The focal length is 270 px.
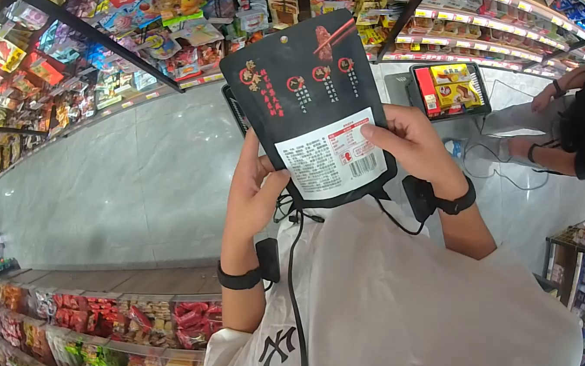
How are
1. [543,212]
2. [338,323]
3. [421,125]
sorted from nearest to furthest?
[338,323]
[421,125]
[543,212]

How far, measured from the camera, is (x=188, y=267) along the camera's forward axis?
1471 millimetres

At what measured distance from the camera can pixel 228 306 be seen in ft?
1.15

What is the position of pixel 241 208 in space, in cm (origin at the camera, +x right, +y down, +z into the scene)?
(-6.1, 3.0, 31.3)

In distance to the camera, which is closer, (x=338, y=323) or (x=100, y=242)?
(x=338, y=323)

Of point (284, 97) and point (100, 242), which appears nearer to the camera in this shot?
point (284, 97)

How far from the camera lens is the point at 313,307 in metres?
0.27

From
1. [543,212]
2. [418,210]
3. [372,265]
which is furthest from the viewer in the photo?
[543,212]

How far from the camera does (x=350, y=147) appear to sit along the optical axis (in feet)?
1.00

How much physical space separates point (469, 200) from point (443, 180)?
0.197 ft

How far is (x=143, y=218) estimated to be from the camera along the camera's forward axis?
1.47m

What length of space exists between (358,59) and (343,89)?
0.04 meters

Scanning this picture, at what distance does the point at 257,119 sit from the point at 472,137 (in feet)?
4.42

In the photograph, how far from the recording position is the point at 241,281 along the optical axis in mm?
345

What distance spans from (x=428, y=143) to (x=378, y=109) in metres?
0.07

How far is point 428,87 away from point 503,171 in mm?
737

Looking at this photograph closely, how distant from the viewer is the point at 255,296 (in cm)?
35.9

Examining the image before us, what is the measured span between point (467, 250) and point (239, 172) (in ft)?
1.11

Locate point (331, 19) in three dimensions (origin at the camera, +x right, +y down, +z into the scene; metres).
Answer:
(0.039, -0.179, 0.250)

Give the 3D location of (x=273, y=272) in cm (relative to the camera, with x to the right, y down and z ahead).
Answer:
(-3.0, 13.4, 38.4)

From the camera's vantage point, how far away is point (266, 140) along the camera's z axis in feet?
1.04

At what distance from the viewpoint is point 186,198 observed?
1481 millimetres
